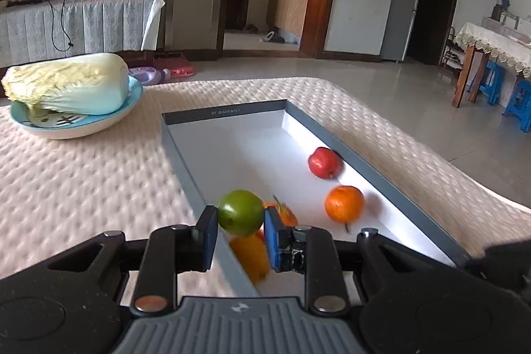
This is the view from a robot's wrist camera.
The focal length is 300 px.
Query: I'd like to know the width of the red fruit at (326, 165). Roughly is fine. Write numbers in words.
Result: four centimetres
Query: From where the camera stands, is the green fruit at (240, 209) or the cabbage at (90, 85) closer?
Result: the green fruit
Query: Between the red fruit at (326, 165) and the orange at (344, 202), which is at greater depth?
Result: the red fruit
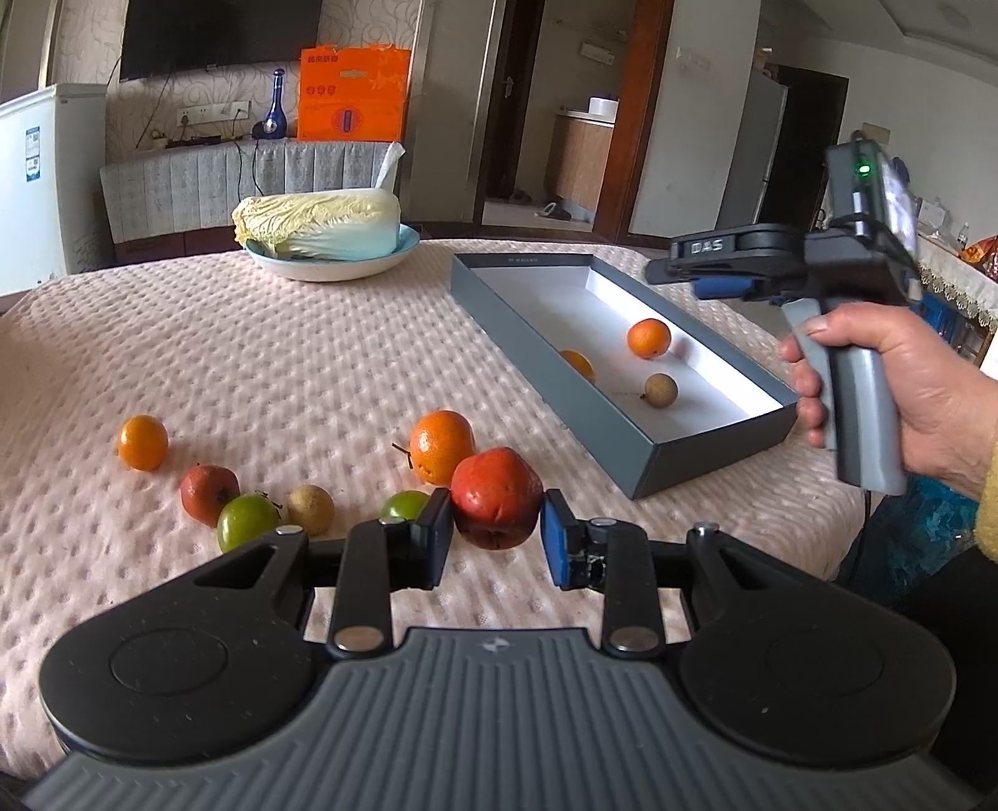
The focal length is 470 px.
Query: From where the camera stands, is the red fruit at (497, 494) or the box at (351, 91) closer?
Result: the red fruit
